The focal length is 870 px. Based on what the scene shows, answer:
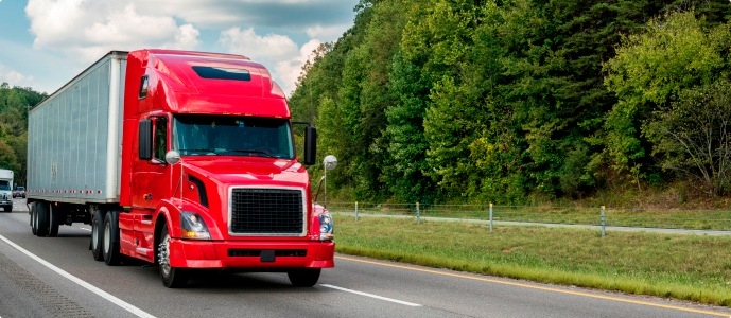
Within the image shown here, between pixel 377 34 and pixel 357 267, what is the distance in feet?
186

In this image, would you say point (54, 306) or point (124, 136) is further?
point (124, 136)

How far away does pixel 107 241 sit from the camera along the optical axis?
17.9 metres

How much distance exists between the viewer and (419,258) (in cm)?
1972

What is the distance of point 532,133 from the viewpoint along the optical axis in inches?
2071

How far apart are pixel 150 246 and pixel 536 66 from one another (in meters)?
40.0

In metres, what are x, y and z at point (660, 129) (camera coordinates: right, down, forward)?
(14.67, -1.45, 43.44)

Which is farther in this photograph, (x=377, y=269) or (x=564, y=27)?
(x=564, y=27)

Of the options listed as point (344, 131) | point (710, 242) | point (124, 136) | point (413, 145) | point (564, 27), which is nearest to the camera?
point (124, 136)

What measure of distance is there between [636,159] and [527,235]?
62.4ft

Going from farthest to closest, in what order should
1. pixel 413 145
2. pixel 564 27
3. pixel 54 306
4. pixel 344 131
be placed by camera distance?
pixel 344 131, pixel 413 145, pixel 564 27, pixel 54 306

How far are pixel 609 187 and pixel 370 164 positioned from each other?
23833 millimetres

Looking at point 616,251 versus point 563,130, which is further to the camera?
point 563,130

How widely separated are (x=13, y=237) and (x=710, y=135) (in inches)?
1239

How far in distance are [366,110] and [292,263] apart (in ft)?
182

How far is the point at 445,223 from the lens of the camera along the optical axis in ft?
126

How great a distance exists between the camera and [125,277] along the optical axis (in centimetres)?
1535

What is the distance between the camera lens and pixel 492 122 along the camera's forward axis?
55.8m

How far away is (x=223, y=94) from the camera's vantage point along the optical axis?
14430mm

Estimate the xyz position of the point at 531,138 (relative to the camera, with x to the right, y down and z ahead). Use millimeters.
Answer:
(9870, -1234, 52062)

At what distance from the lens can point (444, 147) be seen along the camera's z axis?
56719mm

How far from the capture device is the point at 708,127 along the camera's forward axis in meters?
42.4

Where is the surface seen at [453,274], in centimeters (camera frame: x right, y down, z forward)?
(170, 222, 1688)
